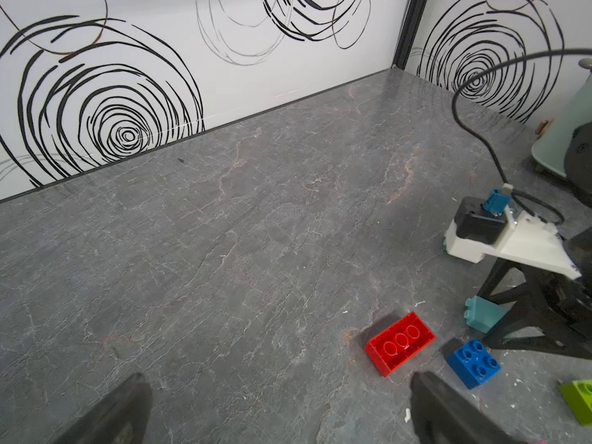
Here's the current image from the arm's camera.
Input: If the robot pushed the light blue block at (486, 312) sideways toward the small lime brick at (590, 398), would it push to the left or right, as seen by the camera?
Output: right
Input: Seen from the reverse side of a transparent slide of this photo, which side of the small lime brick at (590, 398) is the light blue block at (486, 312) on: left or right?
Output: right
